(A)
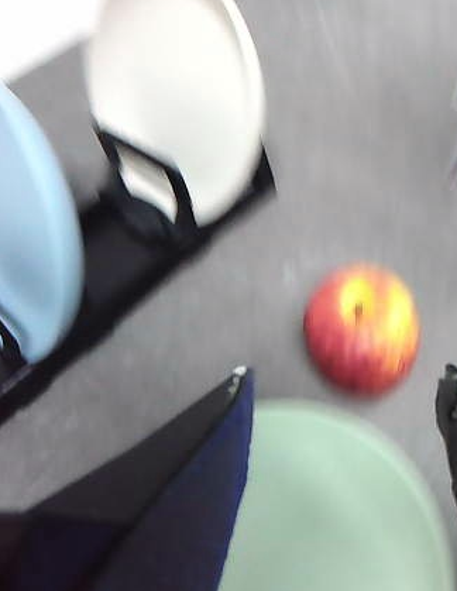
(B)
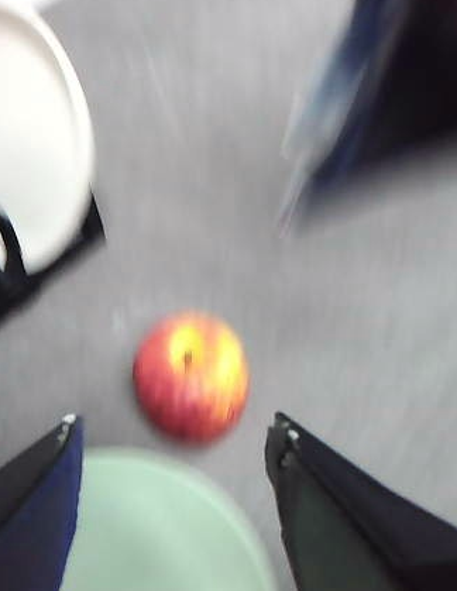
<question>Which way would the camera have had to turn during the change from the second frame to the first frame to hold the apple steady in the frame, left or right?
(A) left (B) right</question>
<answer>B</answer>
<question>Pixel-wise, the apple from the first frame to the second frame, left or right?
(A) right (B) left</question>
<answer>B</answer>
